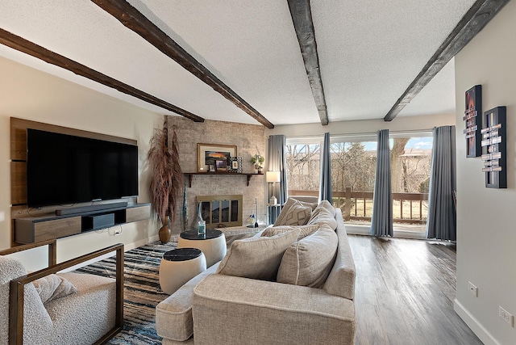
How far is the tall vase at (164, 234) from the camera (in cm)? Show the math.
Opposite edges: (164, 224), (164, 244)
True span: about 35.4 cm
Span in the image = 244 - 224 = 20 px
Focal length: about 240 px
Distance = focal length * true span / span in the image = 240 * 35.4 / 20 = 424.8 cm
